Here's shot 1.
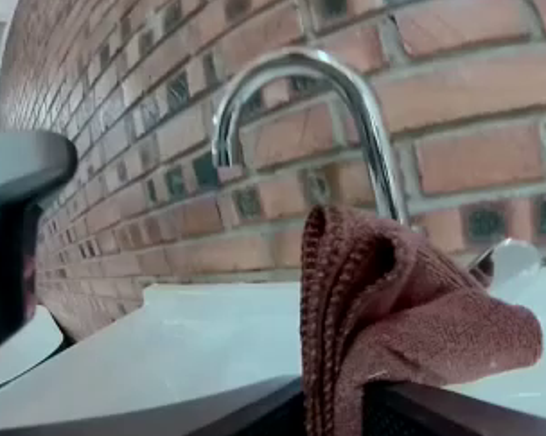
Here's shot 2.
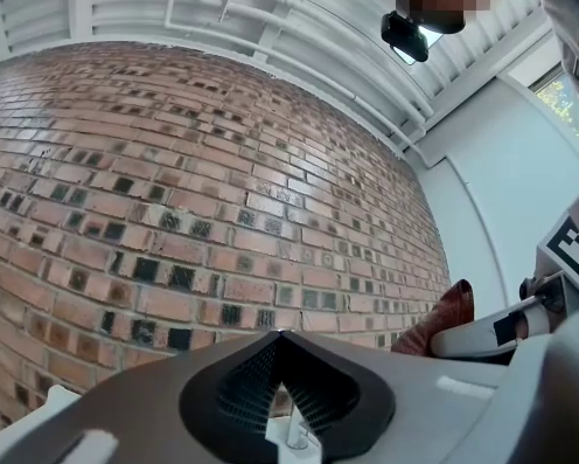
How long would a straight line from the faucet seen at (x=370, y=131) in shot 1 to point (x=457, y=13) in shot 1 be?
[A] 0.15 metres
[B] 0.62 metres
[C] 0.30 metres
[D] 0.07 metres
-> A
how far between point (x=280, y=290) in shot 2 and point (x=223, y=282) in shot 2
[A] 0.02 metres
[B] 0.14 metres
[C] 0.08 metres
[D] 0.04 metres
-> B
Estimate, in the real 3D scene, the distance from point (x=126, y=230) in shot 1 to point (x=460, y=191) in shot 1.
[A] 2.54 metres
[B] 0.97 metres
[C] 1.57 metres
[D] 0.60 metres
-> D
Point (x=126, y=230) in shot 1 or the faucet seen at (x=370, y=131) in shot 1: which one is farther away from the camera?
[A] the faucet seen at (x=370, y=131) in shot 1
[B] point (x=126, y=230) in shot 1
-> B
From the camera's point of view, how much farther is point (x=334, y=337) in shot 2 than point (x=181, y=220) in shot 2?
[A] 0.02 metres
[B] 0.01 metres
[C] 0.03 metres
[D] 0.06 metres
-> D
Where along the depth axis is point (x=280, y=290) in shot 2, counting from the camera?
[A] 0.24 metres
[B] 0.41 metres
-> B
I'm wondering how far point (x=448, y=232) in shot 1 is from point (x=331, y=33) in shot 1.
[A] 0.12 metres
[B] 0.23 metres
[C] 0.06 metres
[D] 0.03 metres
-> B
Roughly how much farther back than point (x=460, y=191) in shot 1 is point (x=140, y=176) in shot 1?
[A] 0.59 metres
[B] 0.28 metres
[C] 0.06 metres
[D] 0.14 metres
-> B
